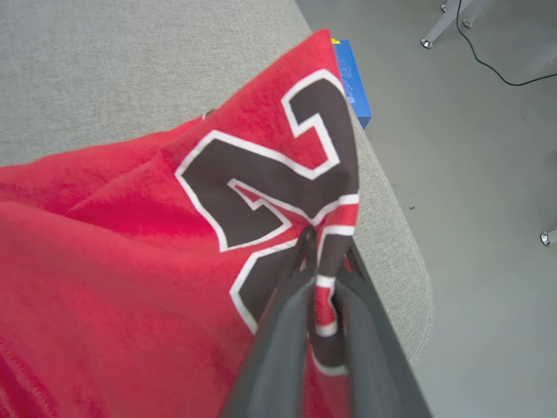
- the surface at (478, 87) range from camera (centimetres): 79
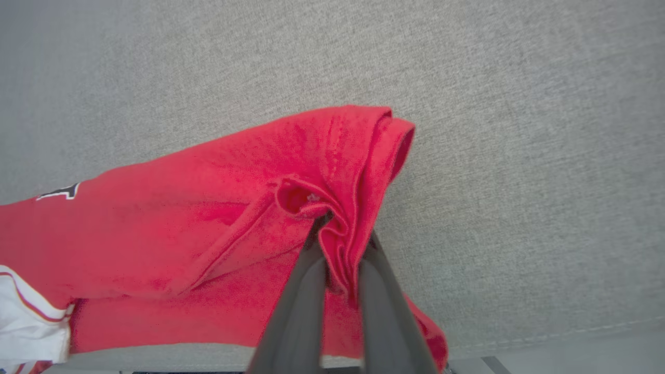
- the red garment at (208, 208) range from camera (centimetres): 15
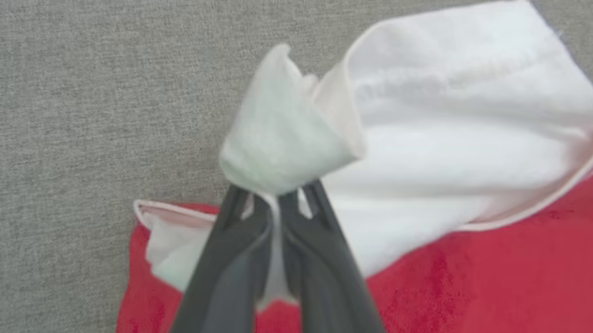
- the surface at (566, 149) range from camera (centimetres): 14
